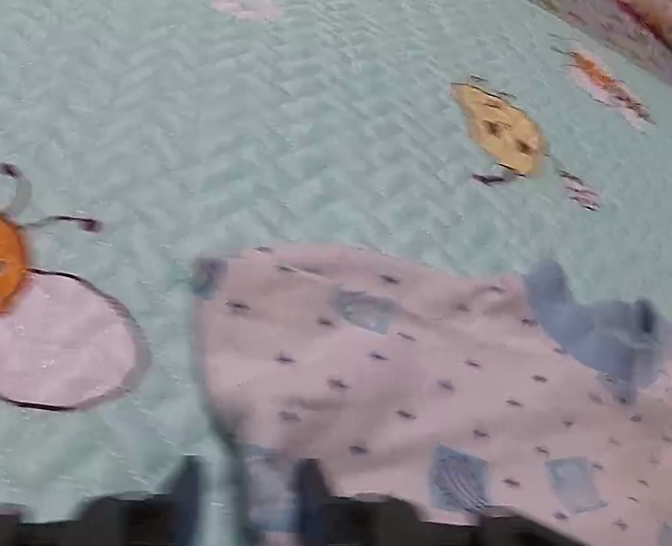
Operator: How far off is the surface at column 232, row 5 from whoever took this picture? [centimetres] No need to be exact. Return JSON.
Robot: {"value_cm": 35}
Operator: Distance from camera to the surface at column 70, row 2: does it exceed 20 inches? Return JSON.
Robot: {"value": false}
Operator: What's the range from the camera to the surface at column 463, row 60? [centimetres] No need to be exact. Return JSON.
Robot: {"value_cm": 43}
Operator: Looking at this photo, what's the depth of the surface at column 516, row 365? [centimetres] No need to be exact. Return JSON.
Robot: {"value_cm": 22}
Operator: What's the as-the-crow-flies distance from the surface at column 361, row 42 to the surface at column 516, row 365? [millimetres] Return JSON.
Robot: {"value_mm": 252}
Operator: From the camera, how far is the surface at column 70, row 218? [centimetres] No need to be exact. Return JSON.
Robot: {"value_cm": 19}
